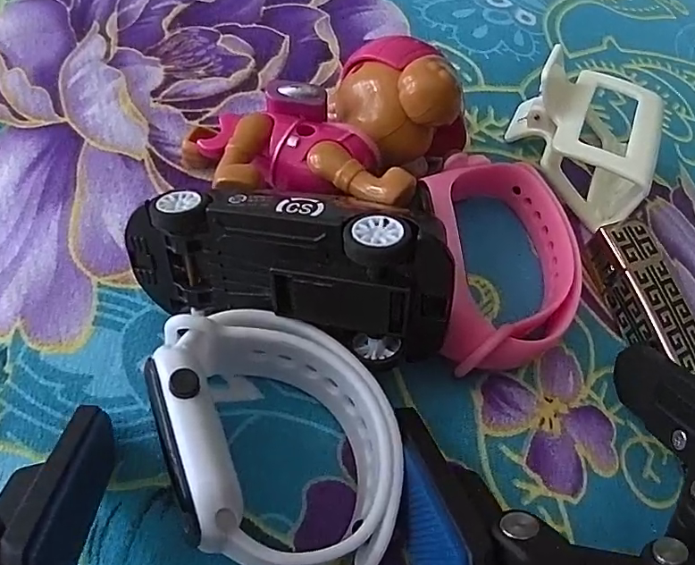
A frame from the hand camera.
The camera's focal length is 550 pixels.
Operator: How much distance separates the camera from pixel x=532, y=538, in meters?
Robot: 0.077 m
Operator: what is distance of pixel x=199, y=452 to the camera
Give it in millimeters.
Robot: 90 mm
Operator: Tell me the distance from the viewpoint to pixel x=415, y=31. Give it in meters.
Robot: 0.201 m
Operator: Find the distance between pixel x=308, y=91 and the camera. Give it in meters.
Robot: 0.144 m
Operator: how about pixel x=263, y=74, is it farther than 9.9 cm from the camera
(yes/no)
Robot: Yes
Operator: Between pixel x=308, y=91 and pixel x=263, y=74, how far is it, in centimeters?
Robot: 4.5 cm
